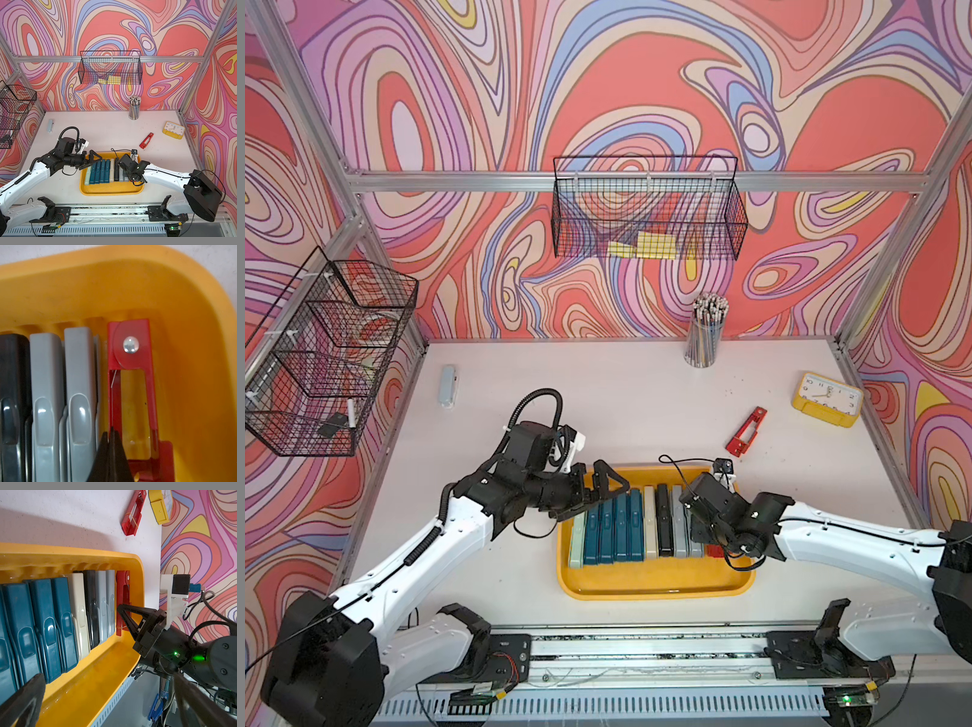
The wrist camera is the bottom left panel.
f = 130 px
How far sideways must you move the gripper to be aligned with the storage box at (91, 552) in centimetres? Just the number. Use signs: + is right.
-2.0

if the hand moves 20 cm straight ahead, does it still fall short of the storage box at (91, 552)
no

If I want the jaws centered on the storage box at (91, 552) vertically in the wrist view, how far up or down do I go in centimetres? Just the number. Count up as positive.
+7.0

